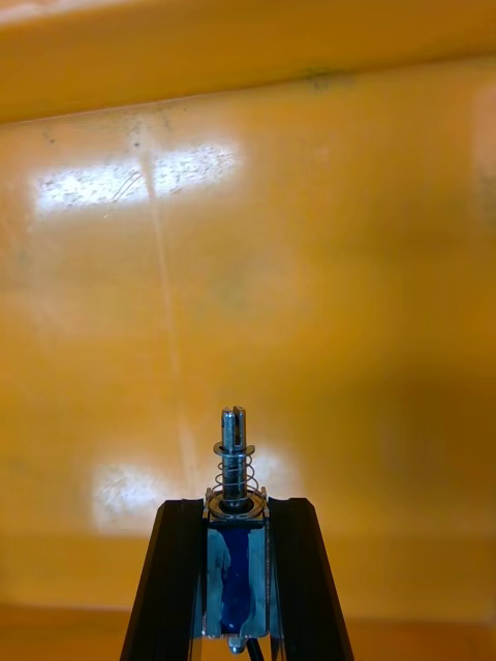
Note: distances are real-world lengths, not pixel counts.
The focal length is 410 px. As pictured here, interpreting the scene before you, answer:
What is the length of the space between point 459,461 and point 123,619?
0.210 m

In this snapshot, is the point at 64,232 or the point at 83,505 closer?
the point at 64,232

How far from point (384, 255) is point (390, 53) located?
74 mm

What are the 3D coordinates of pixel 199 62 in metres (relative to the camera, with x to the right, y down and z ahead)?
(-0.013, -0.088, 0.137)

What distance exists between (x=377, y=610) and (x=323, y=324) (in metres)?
0.164

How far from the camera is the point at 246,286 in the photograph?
0.598ft

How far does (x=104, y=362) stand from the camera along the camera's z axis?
0.656ft

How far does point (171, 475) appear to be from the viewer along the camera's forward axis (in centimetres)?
21.2

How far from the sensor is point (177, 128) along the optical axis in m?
0.169

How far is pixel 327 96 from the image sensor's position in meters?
0.160

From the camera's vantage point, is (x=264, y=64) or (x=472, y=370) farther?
(x=472, y=370)

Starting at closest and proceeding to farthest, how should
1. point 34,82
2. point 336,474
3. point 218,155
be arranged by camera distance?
point 34,82 < point 218,155 < point 336,474

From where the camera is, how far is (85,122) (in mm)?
173

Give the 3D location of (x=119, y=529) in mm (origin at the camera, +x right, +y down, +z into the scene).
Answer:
(-66, 117, 225)

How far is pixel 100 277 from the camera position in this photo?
0.621 feet

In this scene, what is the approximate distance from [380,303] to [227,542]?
12.2 cm

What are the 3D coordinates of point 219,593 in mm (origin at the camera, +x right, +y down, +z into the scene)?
(-4, 62, 91)

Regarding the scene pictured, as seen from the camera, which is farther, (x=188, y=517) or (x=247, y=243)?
(x=247, y=243)

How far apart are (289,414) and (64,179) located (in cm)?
15.0

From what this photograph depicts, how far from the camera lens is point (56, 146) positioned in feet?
0.580

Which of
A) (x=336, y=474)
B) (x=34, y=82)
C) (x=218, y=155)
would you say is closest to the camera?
(x=34, y=82)

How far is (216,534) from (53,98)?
162 mm

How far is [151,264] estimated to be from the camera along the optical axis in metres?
0.185
